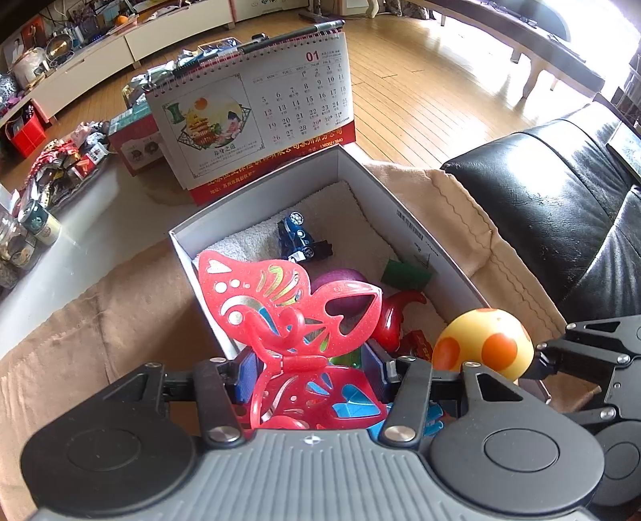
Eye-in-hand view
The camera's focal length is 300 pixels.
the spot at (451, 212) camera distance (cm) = 35.8
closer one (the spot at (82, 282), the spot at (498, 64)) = spot at (82, 282)
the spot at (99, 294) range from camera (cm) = 36.0
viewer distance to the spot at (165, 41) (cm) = 127.2
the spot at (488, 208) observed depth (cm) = 32.3
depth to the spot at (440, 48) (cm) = 123.3
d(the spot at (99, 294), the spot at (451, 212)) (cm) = 51.1
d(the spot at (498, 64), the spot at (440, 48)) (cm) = 40.3
